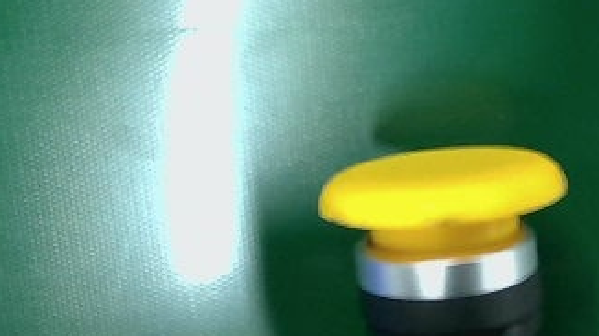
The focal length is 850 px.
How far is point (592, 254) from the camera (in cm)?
17.1
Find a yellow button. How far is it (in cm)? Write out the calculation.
Location: (436, 201)
Opposite edges: (320, 212), (565, 192)
Size in the image = √((565 - 320)² + (212 - 192)²) = 246 px
True size ≈ 4.2 cm
Distance from the camera = focal length · true size / size in the image = 850 · 4.2 / 246 = 14.5 cm
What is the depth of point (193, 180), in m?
0.168
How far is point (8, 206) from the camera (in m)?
0.169
